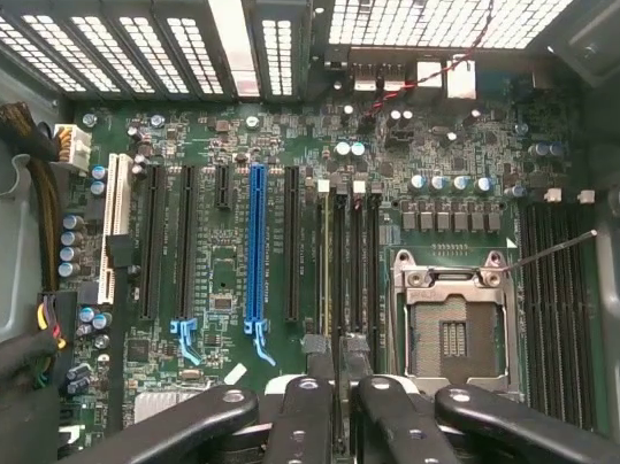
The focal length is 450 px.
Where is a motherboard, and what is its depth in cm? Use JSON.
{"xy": [275, 219], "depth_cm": 27.3}
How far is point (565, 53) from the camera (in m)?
0.242
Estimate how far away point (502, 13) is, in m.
0.221
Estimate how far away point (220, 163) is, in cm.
27.7
